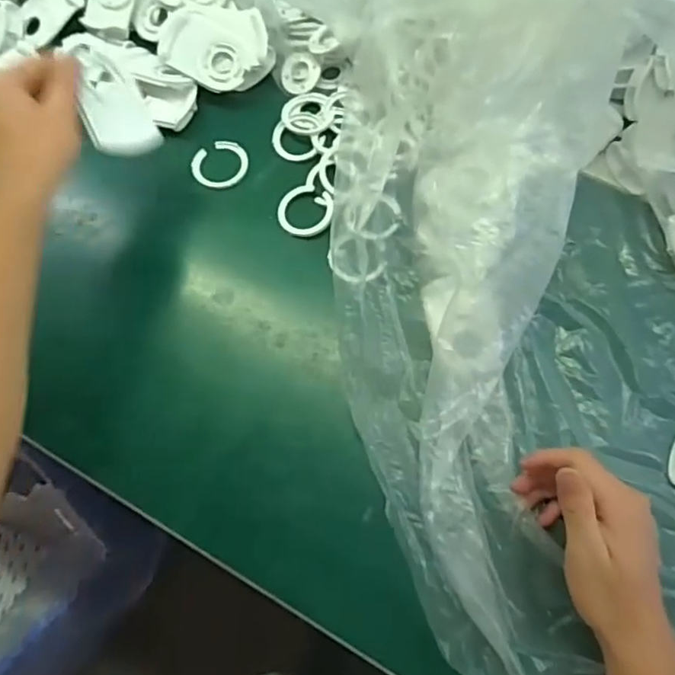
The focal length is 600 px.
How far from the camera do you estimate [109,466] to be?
0.516m

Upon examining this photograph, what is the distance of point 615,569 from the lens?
360 millimetres

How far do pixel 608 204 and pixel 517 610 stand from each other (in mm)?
363

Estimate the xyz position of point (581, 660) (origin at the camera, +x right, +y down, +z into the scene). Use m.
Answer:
(0.164, 0.215, 0.401)

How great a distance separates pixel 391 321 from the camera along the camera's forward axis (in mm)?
490

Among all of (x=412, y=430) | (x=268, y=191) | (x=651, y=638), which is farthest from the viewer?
(x=268, y=191)

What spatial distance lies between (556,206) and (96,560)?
3.101ft

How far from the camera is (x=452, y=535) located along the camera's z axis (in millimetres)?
426

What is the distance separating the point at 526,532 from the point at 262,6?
0.540 m

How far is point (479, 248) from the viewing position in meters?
0.441

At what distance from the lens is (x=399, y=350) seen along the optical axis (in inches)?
19.24

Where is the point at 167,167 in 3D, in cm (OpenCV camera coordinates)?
(-16.9, -17.2, 61.3)

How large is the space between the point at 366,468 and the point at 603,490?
17.4cm

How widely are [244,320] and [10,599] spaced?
99.4 centimetres

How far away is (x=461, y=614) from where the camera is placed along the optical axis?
1.377 feet

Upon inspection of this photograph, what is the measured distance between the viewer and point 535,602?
0.421m

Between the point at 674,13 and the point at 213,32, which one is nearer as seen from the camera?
the point at 674,13

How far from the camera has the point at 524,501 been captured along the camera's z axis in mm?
434

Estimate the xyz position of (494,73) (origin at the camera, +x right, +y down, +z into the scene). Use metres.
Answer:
(0.128, -0.217, 0.464)

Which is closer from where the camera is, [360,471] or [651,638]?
[651,638]

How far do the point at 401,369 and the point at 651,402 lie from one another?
0.202 m

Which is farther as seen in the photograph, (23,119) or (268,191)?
(268,191)

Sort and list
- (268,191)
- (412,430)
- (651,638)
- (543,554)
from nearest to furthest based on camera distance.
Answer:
(651,638), (543,554), (412,430), (268,191)
